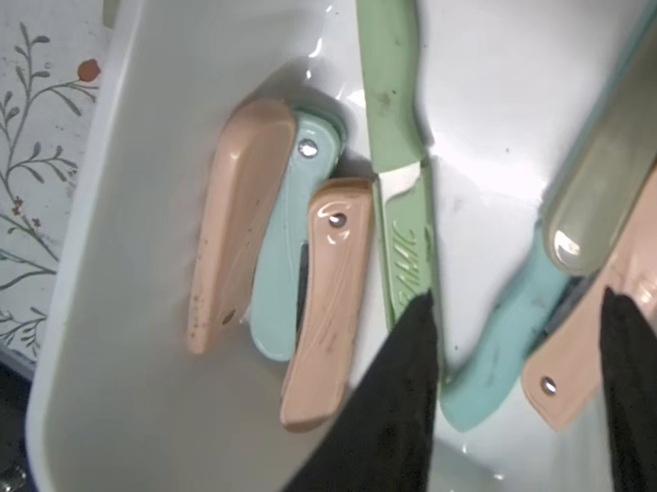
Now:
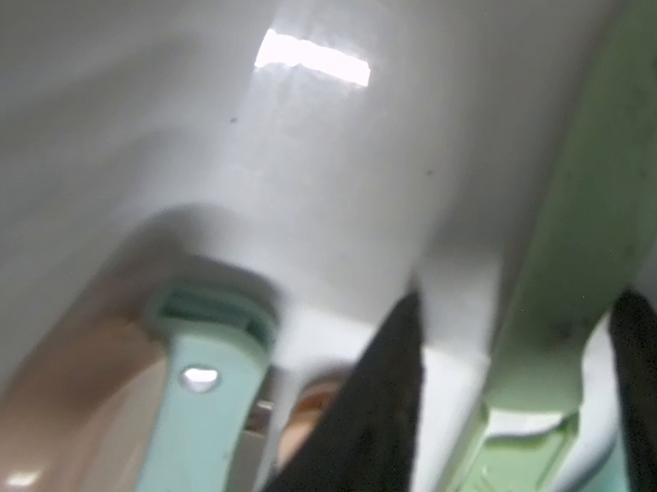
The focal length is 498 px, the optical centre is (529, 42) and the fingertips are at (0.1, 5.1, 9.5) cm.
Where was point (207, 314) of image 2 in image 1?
[315, 113]
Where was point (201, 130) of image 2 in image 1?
[317, 13]
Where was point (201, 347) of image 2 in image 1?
[311, 127]
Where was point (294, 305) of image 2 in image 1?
[354, 119]
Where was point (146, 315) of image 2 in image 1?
[288, 106]
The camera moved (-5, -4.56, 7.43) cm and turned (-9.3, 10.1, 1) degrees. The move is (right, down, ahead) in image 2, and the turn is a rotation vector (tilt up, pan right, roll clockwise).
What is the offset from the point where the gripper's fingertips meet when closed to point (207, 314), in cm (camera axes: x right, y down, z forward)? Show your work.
Match in image 1: (315, 113)
Lens distortion: small
Corrected for the turn = (315, 113) rotated by (9.3, -10.1, -1) degrees = (205, 39)
Shift in y = 39 - 314 = -275 px
Pixels from centre = 39 - 42 = -3 px
Depth = (focal length × move down - pixels from centre × move ahead) / shift = (498 × (-4.56) - (-3) × 7.43) / (-275) = (-2270.88 - (-22.29)) / (-275) = -2248.59 / (-275) = 8.2 cm
Right of the camera ≈ -5.3 cm
Down from the camera ≈ 4.2 cm
Offset = (right, down, depth) - fingertips = (-5.3, 4.2, 8.2) - (0.1, 5.1, 9.5) = (-5.4, -0.9, -1.3) cm
Between the fingers? no
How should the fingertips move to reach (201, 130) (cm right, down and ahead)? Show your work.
Match in image 1: (317, 13)
Lens distortion: small
Corrected for the turn = (317, 13) rotated by (9.3, -10.1, -1) degrees = (195, -72)
Shift in y = -72 - 130 = -202 px
Pixels from centre = -72 - 42 = -114 px
Depth = (focal length × move down - pixels from centre × move ahead) / shift = (498 × (-4.56) - (-114) × 7.43) / (-202) = (-2270.88 - (-847.02)) / (-202) = -1423.86 / (-202) = 7.0 cm
Right of the camera = (x - centre x) × depth / focal length = (201 - 529) × 7.0 / 498 = -4.6 cm
Down from the camera = (y - centre y) × depth / focal length = (130 - 42) × 7.0 / 498 = 1.2 cm
Offset = (right, down, depth) - fingertips = (-4.6, 1.2, 7.0) - (0.1, 5.1, 9.5) = (-4.7, -3.9, -2.5) cm
Between the fingers? no
